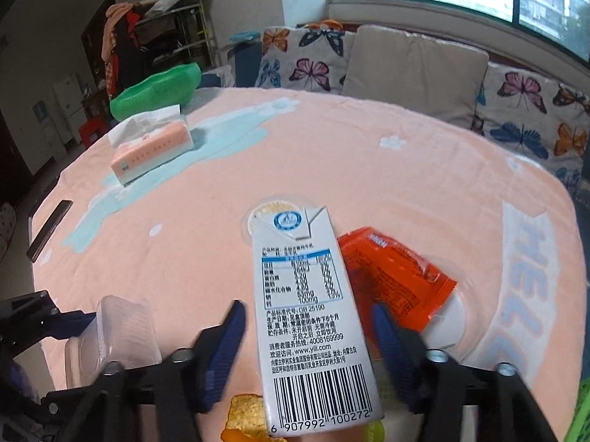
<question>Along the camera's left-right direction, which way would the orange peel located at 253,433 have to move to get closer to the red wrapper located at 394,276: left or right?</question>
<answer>Right.</answer>
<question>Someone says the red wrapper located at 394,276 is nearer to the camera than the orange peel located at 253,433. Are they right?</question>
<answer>No.</answer>
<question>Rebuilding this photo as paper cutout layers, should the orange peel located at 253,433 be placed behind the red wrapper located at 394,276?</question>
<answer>No.</answer>
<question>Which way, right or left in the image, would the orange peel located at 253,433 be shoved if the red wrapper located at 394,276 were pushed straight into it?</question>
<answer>Left.</answer>
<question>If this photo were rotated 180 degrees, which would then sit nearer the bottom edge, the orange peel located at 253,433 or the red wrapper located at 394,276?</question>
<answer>The red wrapper.</answer>
